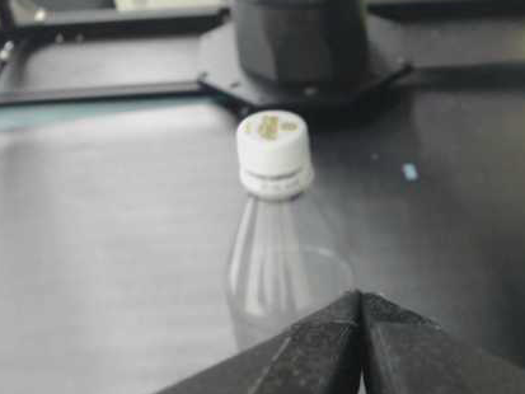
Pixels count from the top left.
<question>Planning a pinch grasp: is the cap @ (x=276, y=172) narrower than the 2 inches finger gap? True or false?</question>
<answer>true</answer>
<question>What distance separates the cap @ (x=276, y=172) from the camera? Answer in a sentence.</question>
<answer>Relative to the camera, the cap @ (x=276, y=172) sits at a depth of 14 inches.</answer>
